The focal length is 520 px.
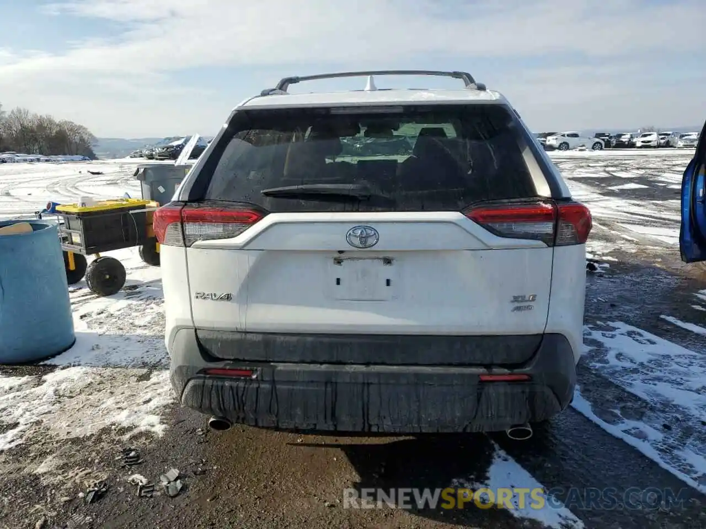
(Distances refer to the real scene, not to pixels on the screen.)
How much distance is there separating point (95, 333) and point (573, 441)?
14.2 feet

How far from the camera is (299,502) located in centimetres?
269

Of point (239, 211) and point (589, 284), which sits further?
point (589, 284)

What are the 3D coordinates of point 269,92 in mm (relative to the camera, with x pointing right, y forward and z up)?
(-514, 3211, 1064)

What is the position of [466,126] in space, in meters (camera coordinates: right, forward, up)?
(0.55, 2.54, 0.68)

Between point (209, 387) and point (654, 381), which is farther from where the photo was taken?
point (654, 381)

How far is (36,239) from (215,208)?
2.81m

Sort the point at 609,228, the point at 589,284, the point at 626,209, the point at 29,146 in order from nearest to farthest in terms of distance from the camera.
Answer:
1. the point at 589,284
2. the point at 609,228
3. the point at 626,209
4. the point at 29,146

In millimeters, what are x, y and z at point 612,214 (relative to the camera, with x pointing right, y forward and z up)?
(5904, 11797, 1136)

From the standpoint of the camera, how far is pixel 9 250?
13.8ft

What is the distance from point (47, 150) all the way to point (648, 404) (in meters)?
85.0

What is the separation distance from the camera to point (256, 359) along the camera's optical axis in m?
2.39

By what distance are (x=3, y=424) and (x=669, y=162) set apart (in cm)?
2952

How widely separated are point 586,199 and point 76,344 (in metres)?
13.2

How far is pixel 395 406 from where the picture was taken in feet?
7.47

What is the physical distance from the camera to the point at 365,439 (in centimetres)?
322

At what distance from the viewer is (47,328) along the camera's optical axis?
176 inches

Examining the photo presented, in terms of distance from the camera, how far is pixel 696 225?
6250 mm

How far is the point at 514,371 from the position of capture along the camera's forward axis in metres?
2.27

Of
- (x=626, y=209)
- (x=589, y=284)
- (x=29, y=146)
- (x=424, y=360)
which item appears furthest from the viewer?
(x=29, y=146)

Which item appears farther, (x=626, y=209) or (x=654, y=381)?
(x=626, y=209)

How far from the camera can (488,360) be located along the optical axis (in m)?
2.29

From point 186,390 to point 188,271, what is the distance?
564 millimetres
